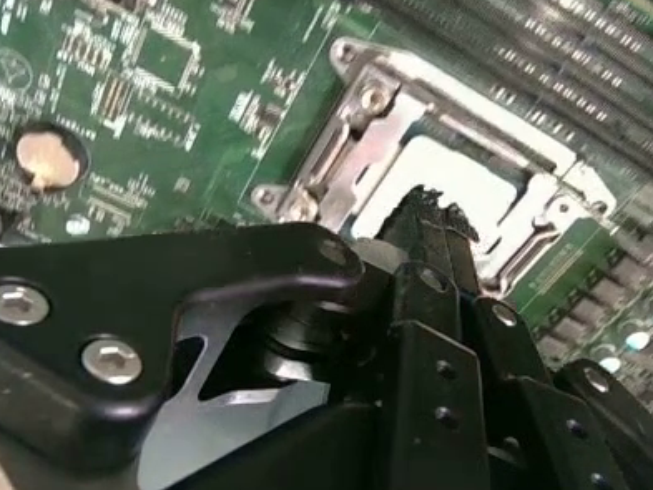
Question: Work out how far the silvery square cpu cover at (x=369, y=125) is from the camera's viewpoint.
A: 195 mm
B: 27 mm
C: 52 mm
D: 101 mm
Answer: A

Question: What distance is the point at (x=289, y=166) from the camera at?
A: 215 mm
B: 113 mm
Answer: A

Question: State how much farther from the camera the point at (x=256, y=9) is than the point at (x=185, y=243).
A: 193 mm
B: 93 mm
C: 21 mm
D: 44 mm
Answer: B

